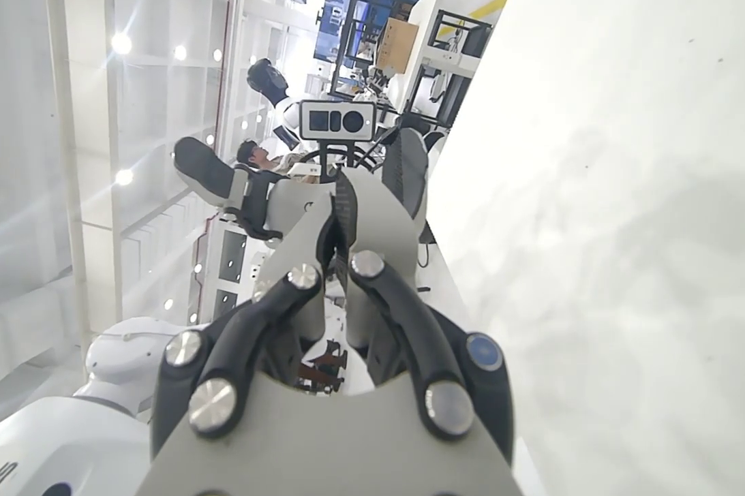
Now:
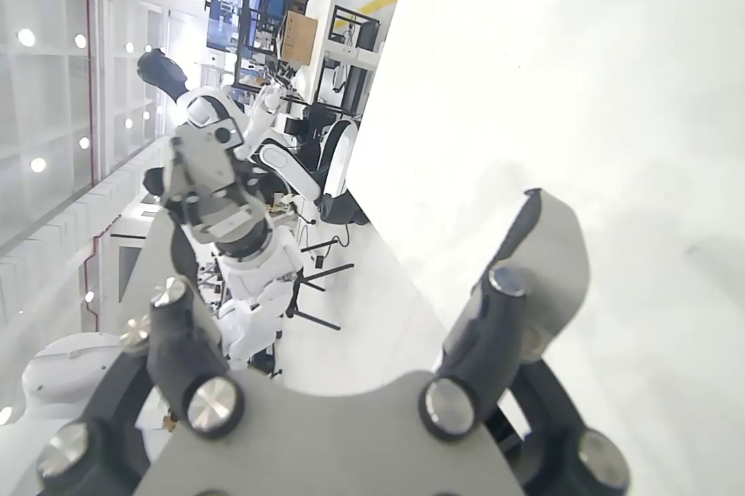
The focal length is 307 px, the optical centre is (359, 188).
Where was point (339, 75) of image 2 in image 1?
[439, 84]
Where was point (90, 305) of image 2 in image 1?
[198, 276]
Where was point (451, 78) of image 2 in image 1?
[580, 79]
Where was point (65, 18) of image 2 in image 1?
[209, 37]
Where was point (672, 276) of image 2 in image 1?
out of view
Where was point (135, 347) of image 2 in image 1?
moved
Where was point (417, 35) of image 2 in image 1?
[531, 26]
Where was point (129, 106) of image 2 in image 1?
[247, 110]
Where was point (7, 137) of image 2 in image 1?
[159, 130]
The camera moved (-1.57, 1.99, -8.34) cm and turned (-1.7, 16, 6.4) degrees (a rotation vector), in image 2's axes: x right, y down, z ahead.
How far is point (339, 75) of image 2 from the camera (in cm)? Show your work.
In image 1: (439, 84)
Lens distortion: small
Without the rotation = (439, 84) rotated by (1.7, -16, -6.4) degrees = (340, 73)
Parallax in y = 73 - 75 = -2 px, too small to triangulate
Depth by eye ~ 272.5 cm
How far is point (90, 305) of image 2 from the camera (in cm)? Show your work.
In image 1: (198, 276)
Lens distortion: small
Without the rotation = (198, 276) rotated by (1.7, -16, -6.4) degrees = (83, 310)
Parallax in x = 83 - 90 = -7 px, too small to triangulate
Depth by eye ~ 436.6 cm
